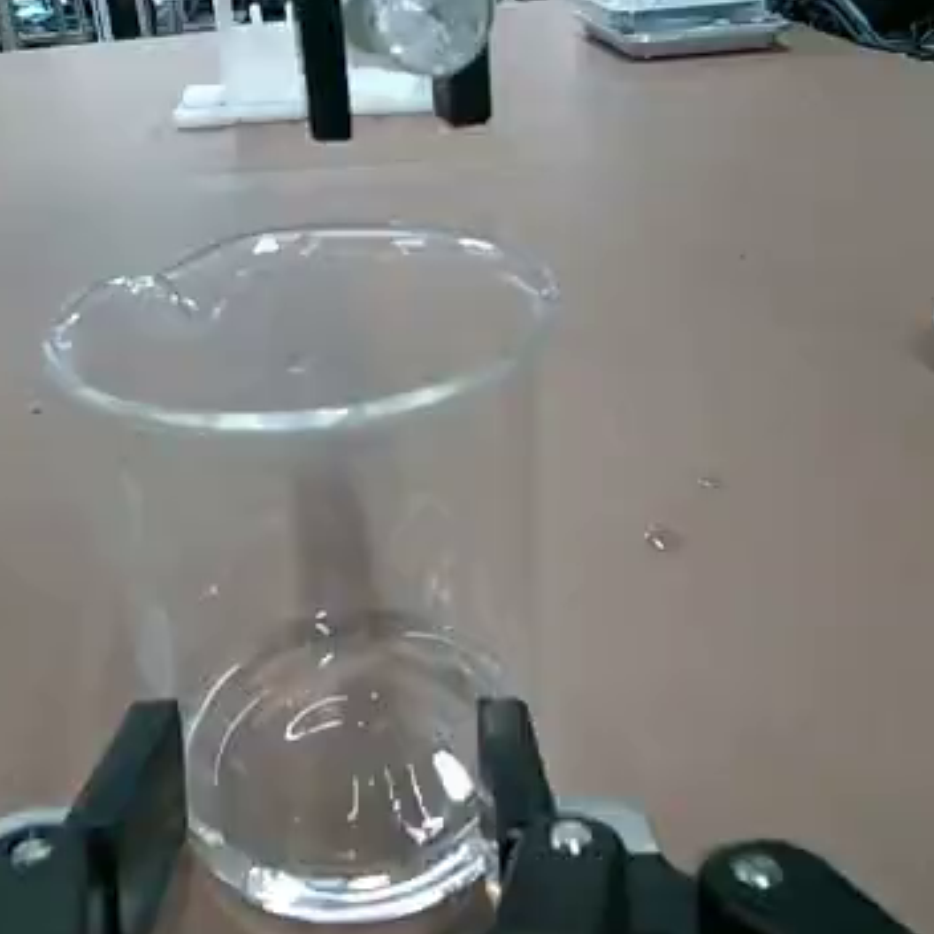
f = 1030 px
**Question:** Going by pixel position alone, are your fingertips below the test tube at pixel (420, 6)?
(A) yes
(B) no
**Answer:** (A) yes

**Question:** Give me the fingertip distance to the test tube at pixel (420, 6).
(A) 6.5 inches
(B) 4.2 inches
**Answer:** (A) 6.5 inches

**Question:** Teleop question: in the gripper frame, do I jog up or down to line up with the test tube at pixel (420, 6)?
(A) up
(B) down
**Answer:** (A) up

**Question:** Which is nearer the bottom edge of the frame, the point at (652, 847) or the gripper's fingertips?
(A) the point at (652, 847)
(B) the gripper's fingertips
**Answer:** (A) the point at (652, 847)

